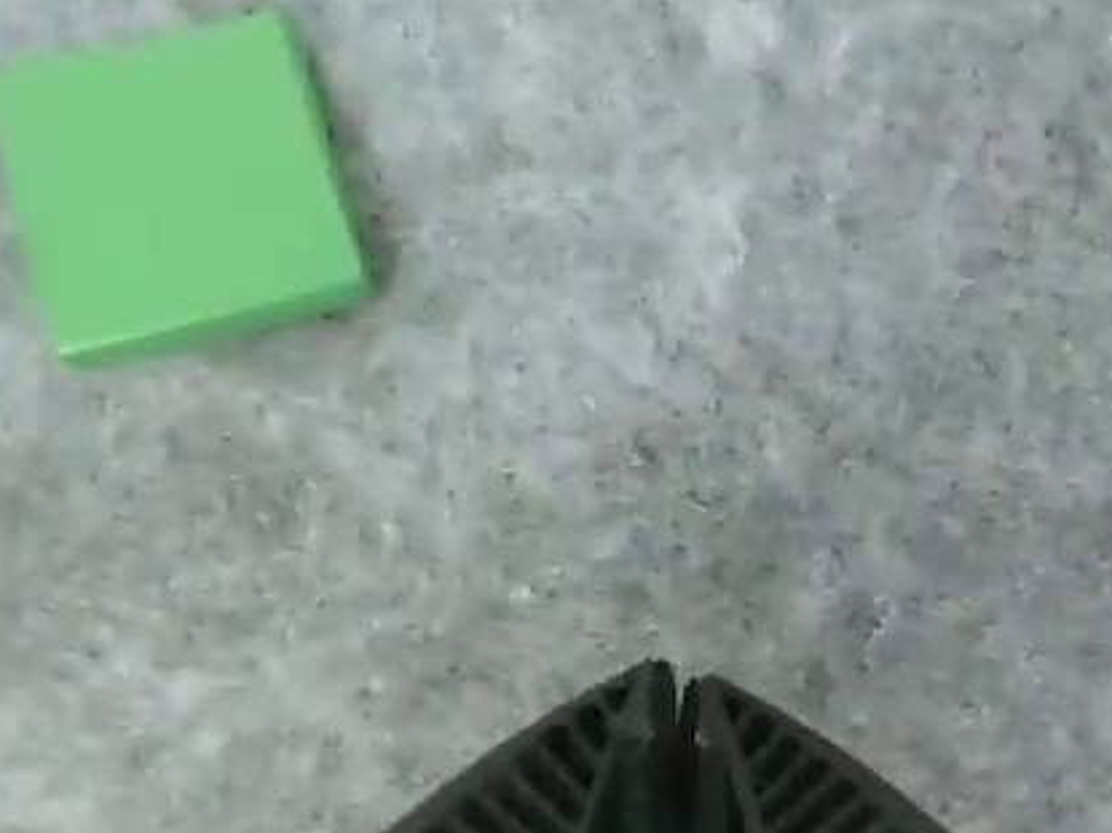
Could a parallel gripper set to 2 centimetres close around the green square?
No
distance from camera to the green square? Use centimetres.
14.2
